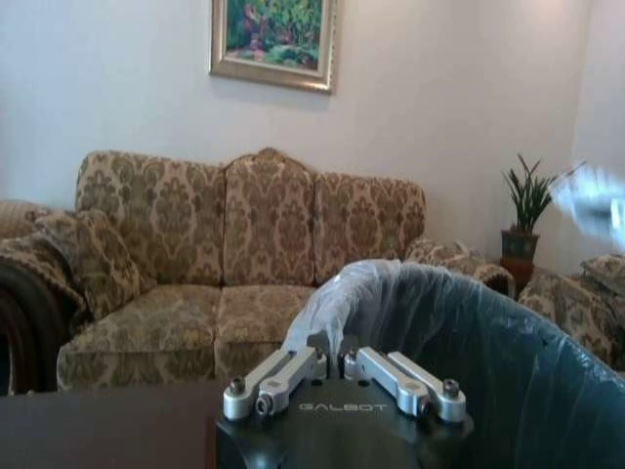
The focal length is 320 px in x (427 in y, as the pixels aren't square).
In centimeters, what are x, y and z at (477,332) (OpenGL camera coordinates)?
(14.3, -6.4, -27.9)

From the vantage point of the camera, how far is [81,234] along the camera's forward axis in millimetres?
1326

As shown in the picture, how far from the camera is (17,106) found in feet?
5.941

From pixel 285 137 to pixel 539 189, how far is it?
1.952 meters

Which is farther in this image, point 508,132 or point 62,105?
point 508,132

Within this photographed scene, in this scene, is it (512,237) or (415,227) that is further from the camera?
(512,237)

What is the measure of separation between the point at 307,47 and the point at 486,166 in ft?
5.287

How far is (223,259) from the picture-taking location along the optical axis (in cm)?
182.3

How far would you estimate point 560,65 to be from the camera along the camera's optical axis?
8.712ft

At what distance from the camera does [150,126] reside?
198.5cm

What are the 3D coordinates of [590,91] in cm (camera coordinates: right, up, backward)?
(232.5, 90.8, -265.8)

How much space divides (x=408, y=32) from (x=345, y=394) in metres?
2.540

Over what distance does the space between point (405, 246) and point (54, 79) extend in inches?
88.04

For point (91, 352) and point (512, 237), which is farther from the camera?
point (512, 237)

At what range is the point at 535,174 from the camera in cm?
271.7

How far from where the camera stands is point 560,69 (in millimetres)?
2660

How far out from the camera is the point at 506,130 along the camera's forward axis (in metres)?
2.591

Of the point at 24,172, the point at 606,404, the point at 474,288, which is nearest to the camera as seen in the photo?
the point at 606,404

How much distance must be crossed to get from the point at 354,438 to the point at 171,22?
2.285 metres

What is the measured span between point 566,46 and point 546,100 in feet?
1.228

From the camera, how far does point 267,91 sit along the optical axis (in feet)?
7.012

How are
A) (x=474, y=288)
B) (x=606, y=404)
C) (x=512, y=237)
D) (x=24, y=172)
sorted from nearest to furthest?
(x=606, y=404), (x=474, y=288), (x=24, y=172), (x=512, y=237)

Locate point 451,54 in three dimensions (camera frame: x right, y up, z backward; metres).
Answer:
(1.041, 1.032, -2.405)
